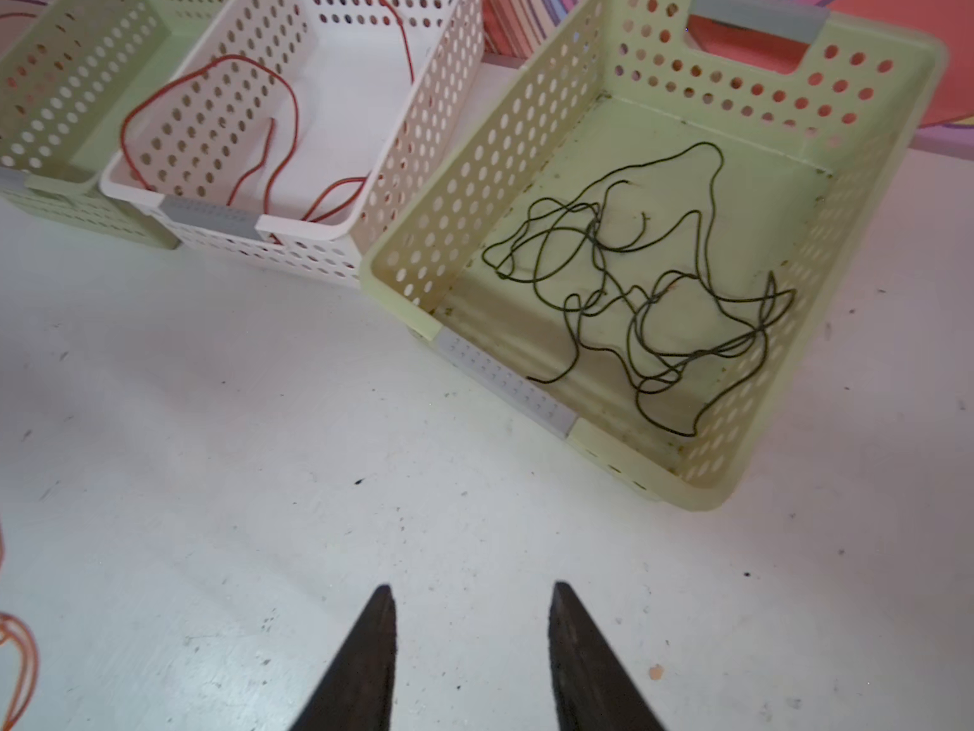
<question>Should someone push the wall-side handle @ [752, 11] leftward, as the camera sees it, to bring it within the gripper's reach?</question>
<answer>Yes.</answer>
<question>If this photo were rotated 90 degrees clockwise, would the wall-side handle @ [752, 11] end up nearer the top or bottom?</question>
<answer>Bottom.</answer>
